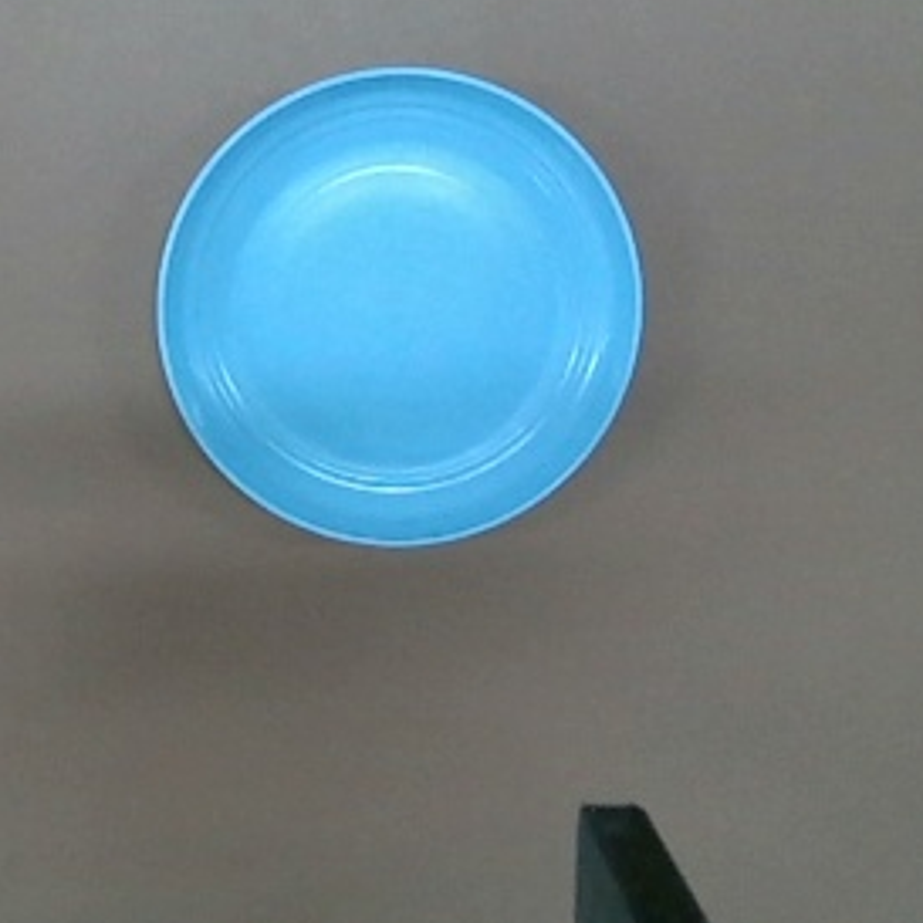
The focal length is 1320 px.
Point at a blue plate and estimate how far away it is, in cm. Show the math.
Location: (397, 265)
Edge pixels: (160, 305), (640, 305)
Size in the image = 640 - 160 = 480 px
True size ≈ 19.6 cm
Distance = focal length × true size / size in the image = 1320 × 19.6 / 480 = 53.9 cm
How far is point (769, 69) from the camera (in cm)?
54.2
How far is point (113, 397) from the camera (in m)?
0.56
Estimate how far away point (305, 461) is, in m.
0.56
